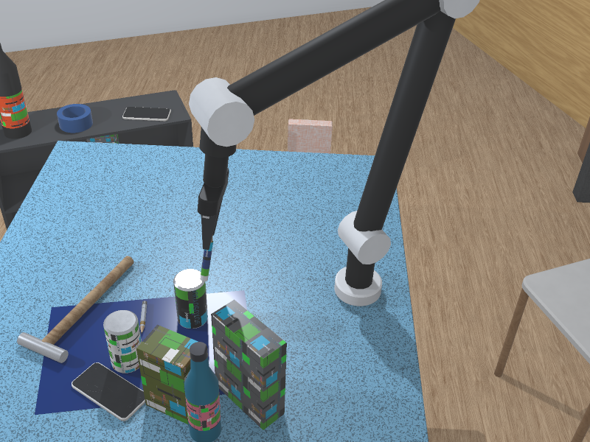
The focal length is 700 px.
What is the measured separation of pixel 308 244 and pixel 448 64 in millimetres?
3036

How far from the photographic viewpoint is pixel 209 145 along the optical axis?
1.161 meters

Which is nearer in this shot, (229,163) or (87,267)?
(87,267)

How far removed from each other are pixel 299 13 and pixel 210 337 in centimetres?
387.0

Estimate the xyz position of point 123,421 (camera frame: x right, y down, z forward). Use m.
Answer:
(-0.325, 0.380, 1.319)

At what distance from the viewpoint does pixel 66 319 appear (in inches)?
58.43

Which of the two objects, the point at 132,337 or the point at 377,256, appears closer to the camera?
the point at 132,337

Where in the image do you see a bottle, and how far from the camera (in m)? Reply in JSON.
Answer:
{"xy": [202, 396], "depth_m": 1.202}

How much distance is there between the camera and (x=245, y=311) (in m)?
1.268

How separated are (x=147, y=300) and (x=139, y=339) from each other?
0.195 m

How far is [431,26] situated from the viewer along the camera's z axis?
1.227 metres

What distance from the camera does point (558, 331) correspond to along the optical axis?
2666mm

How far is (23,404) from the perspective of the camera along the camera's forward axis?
52.89 inches

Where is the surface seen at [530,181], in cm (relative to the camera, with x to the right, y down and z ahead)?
(116.5, -19.5, 344.2)

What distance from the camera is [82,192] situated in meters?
1.876

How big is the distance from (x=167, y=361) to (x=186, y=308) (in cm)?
24.7

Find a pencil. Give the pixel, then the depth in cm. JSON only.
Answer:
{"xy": [143, 316], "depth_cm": 151.8}

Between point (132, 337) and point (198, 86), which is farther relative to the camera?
point (132, 337)

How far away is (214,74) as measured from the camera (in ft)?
13.874
